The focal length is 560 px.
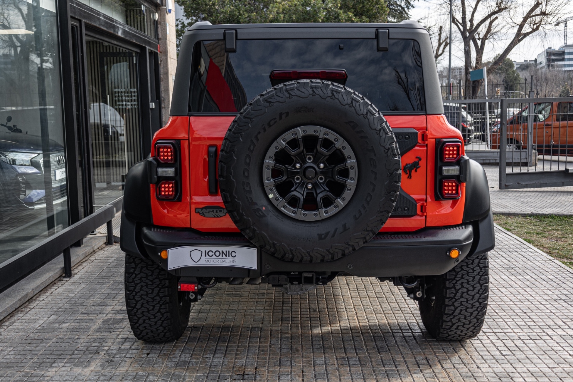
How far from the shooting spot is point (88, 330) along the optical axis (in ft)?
13.2

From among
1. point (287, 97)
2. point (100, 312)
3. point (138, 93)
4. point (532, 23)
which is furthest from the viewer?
point (532, 23)

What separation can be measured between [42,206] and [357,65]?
3643 mm

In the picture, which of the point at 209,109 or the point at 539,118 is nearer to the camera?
the point at 209,109

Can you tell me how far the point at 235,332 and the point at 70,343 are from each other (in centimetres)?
112

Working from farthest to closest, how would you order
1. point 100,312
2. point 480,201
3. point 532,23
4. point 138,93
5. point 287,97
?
point 532,23 → point 138,93 → point 100,312 → point 480,201 → point 287,97

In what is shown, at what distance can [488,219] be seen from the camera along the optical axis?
351 centimetres

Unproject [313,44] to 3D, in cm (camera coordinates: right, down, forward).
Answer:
(17, -89, 343)

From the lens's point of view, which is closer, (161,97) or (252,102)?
(252,102)

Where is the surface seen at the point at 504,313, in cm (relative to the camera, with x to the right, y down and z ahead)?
(169, 95, 434)

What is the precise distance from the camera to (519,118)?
11.5 meters

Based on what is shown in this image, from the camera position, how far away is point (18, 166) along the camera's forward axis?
16.5ft

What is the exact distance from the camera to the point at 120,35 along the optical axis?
869cm

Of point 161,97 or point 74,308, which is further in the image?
point 161,97

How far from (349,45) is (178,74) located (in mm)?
1062

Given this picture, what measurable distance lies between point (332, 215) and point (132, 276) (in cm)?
145

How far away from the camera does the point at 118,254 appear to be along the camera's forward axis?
6266 millimetres

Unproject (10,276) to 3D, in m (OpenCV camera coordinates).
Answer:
(-2.04, 0.63, 4.13)

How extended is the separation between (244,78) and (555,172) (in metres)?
9.57

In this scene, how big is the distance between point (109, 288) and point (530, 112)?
933 cm

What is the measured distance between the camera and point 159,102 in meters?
11.3

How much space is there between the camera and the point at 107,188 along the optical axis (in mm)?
8789

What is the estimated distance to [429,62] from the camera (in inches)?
134
